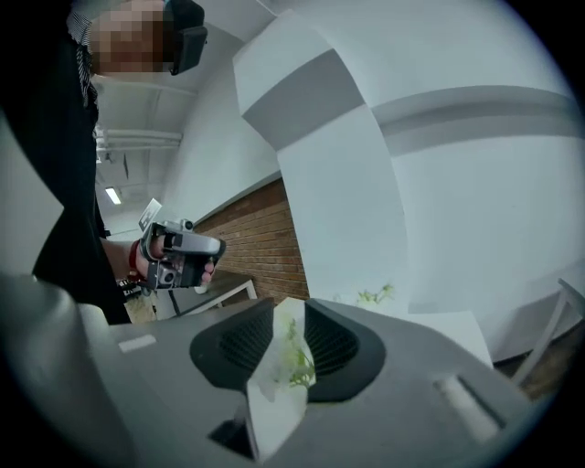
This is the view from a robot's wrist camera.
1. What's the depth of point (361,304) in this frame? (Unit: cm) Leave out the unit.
47
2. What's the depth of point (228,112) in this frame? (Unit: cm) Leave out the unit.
79
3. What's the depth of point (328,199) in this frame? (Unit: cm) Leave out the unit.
48
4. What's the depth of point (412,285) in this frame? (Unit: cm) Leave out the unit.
48
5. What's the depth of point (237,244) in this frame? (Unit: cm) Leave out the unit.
125
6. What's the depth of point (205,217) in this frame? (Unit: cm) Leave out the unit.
137
